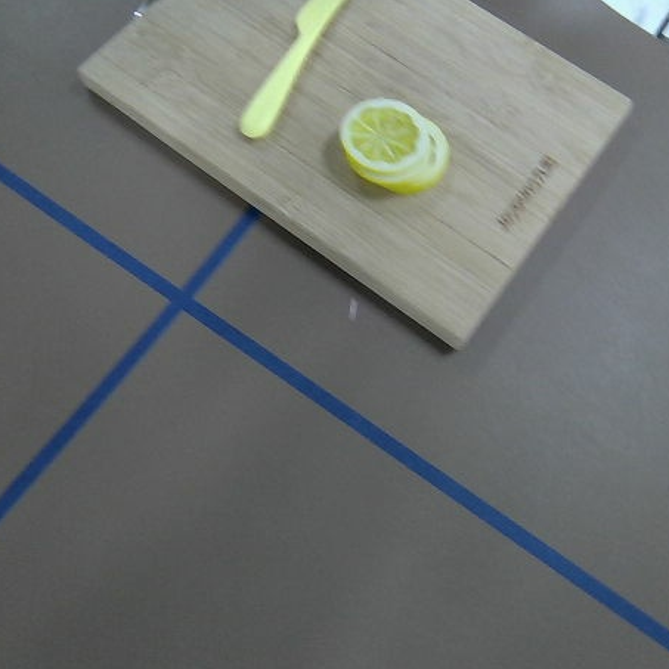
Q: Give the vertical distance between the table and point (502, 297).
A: 0.0 centimetres
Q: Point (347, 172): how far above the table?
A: 1.5 centimetres
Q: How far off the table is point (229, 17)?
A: 1.6 centimetres
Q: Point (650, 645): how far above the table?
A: 0.0 centimetres
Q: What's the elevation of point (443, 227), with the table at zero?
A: 1.5 centimetres
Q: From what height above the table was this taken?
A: 41.9 centimetres
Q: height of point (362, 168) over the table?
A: 3.2 centimetres
